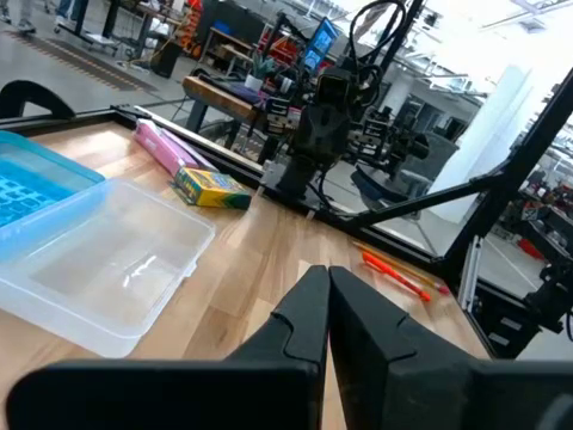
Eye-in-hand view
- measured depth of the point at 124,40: 211.0 inches.
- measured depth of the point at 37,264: 13.2 inches.
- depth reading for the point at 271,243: 23.3 inches.
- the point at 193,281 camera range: 16.4 inches.
